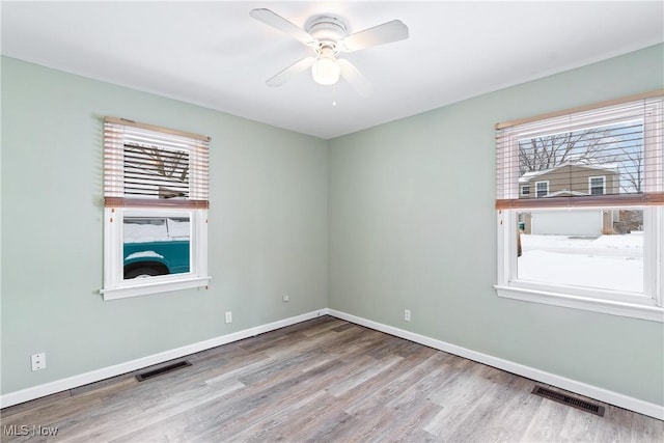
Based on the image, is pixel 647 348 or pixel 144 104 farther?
pixel 144 104

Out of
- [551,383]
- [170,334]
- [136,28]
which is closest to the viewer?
[136,28]

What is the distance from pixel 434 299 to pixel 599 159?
1929 millimetres

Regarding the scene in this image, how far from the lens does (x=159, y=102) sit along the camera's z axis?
3.10 m

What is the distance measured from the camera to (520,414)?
228 centimetres

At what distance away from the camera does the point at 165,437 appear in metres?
2.04

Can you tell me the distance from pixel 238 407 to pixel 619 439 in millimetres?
2556

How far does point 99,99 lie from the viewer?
276 cm

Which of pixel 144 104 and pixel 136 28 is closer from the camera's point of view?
pixel 136 28

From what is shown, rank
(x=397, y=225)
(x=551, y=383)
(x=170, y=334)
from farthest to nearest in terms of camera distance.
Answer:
(x=397, y=225) → (x=170, y=334) → (x=551, y=383)

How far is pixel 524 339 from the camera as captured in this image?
9.27ft

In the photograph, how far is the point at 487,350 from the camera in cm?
307

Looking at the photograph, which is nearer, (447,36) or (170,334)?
(447,36)

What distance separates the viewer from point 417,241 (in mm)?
3627

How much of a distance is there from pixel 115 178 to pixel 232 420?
2232mm

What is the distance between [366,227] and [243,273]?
5.43 feet

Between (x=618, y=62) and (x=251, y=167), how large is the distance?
3.48m

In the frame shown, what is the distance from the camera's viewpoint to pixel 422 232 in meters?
3.58

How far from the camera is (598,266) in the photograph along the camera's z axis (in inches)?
101

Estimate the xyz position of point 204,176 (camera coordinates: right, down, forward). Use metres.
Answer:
(-1.36, -0.48, 3.39)

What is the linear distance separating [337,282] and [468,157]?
7.97 feet

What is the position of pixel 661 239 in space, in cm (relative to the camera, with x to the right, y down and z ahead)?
(232, 12, 223)

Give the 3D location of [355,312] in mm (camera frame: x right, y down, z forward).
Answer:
(317, 1241, 4312)
